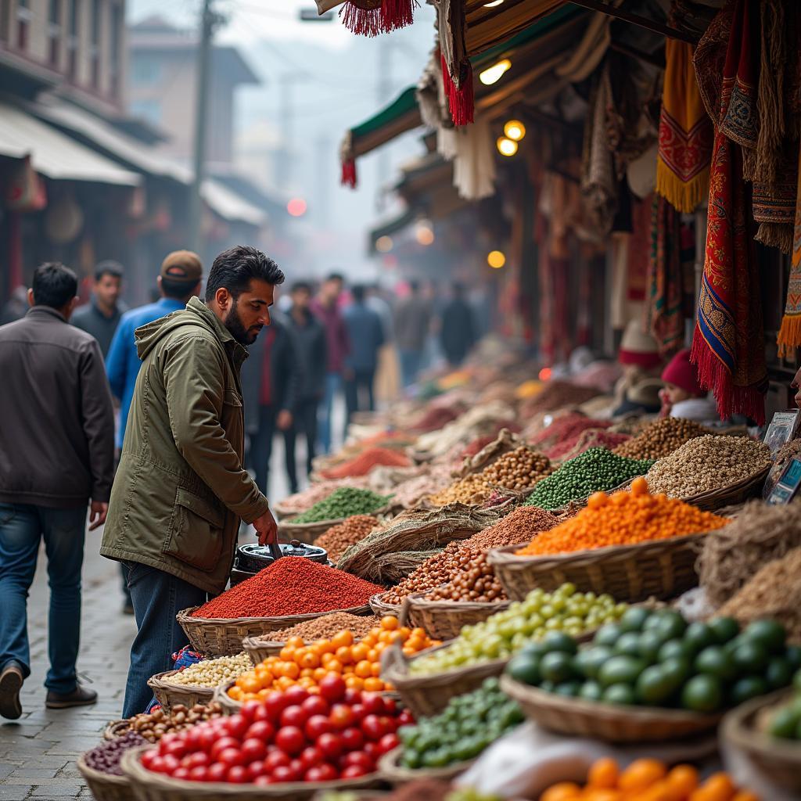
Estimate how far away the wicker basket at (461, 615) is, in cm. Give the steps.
Edges: (403, 602), (506, 608)
Physical size ≈ 35.0 cm
Size in pixels = √((506 - 403)² + (608 - 602)²) = 103 px
Focal length ≈ 1100 px
Distance = focal length × physical size / size in pixels = 1100 × 35.0 / 103 = 373.8 cm
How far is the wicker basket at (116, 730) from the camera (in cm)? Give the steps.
Edges: (103, 736), (130, 721)
Physical size ≈ 10.7 cm
Size in pixels = √((130 - 103)² + (736 - 721)²) = 31 px
Distance = focal length × physical size / size in pixels = 1100 × 10.7 / 31 = 379.7 cm
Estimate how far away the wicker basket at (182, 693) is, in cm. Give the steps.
Edges: (154, 697), (214, 687)
Physical size ≈ 21.6 cm
Size in pixels = √((214 - 154)² + (697 - 687)²) = 61 px
Distance = focal length × physical size / size in pixels = 1100 × 21.6 / 61 = 389.5 cm
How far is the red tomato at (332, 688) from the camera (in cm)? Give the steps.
Edges: (332, 672), (332, 703)
Physical size ≈ 9.2 cm
Size in pixels = 703 - 672 = 31 px
Distance = focal length × physical size / size in pixels = 1100 × 9.2 / 31 = 326.5 cm
